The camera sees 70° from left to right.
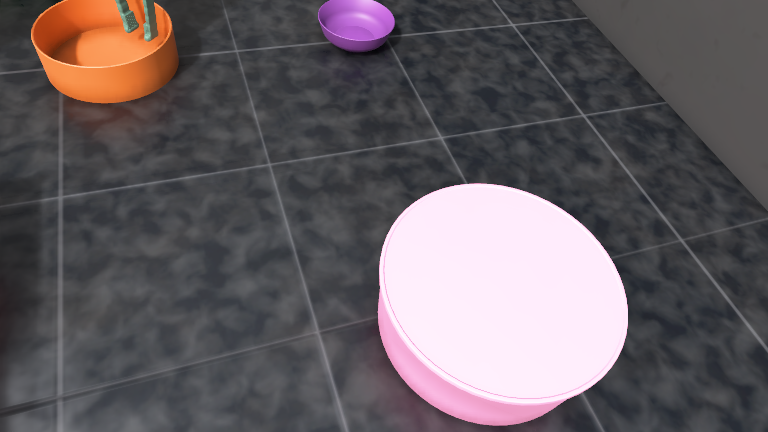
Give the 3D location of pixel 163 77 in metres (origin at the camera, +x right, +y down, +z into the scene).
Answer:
(-0.456, -0.286, 1.134)

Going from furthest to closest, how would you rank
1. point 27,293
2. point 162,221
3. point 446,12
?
point 446,12 > point 162,221 > point 27,293

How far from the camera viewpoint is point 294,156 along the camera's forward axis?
1068 mm

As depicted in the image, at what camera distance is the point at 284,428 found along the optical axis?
75.4 cm

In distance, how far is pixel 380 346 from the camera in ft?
2.77

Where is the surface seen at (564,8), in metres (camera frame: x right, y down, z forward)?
(0.508, -0.584, 1.542)

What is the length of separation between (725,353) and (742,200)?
395mm

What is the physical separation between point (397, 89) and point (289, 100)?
244 millimetres

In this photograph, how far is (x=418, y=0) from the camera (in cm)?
147.3

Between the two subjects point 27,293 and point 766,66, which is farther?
point 766,66

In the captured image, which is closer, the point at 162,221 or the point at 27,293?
the point at 27,293

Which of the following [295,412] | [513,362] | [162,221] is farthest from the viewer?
[162,221]

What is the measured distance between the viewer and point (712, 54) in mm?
1188

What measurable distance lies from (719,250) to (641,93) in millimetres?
463

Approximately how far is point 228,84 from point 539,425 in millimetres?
892

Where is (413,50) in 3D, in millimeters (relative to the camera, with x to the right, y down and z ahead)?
(72, -402, 1331)

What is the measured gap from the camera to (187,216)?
0.95m

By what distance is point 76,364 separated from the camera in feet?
2.53

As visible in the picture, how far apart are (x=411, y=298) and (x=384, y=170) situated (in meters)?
0.38

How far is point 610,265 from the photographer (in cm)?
83.5

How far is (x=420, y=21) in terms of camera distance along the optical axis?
141.2cm

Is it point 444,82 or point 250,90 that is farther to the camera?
point 444,82

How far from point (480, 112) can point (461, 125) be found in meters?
0.07
